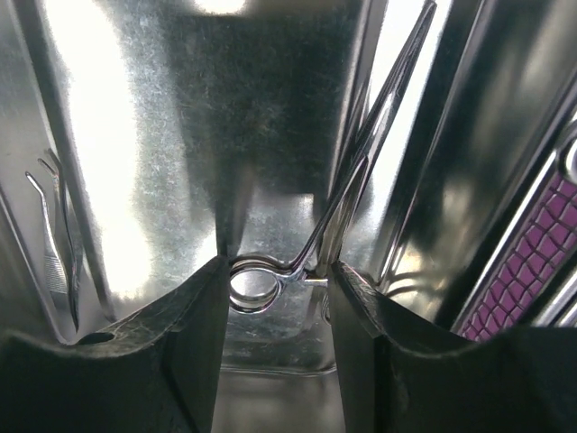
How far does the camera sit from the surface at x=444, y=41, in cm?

10.8 centimeters

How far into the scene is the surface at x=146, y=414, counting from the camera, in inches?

2.4 inches

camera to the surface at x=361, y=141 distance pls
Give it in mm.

127 millimeters

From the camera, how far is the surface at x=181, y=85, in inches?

4.5 inches

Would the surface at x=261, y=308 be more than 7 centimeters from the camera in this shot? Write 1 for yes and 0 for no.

1

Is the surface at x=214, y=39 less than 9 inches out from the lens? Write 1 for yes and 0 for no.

1

